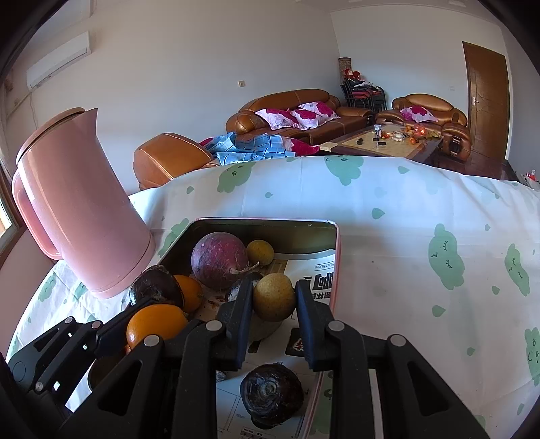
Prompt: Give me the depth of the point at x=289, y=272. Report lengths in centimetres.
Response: 18.9

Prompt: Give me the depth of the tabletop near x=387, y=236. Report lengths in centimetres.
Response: 18.5

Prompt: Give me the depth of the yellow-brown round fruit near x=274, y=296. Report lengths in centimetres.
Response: 10.6

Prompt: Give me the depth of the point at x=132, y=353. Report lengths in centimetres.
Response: 5.5

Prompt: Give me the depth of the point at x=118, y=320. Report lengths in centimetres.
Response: 9.2

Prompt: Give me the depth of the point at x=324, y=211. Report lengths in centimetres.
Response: 21.1

